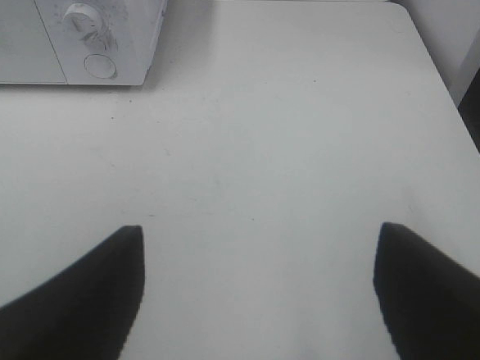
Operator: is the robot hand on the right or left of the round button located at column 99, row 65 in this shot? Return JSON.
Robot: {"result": "right"}
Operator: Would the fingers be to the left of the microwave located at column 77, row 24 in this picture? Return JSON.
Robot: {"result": false}
